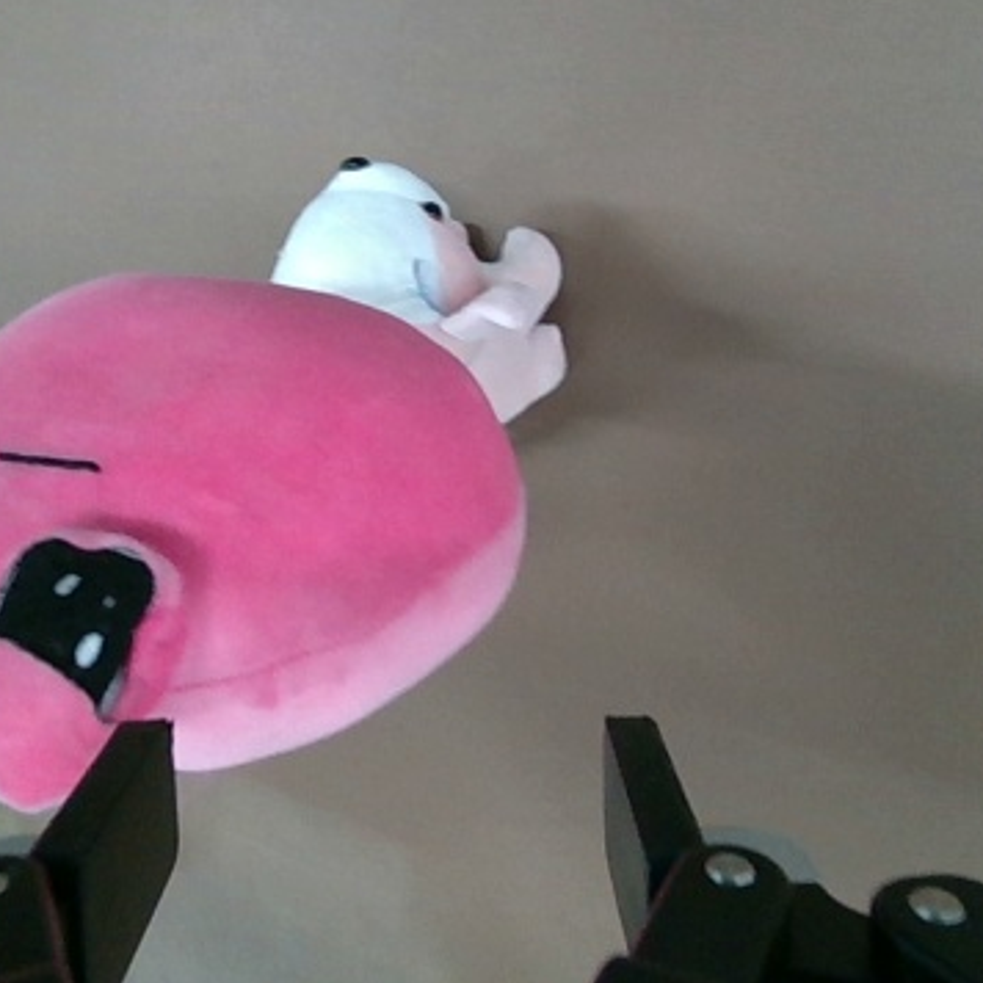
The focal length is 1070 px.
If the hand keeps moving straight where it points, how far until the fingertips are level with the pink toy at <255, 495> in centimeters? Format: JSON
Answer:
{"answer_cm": 10.1}
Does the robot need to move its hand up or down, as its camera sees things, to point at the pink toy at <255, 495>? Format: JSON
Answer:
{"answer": "up"}
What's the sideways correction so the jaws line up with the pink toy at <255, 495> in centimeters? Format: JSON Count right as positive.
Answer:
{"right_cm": -3.8}
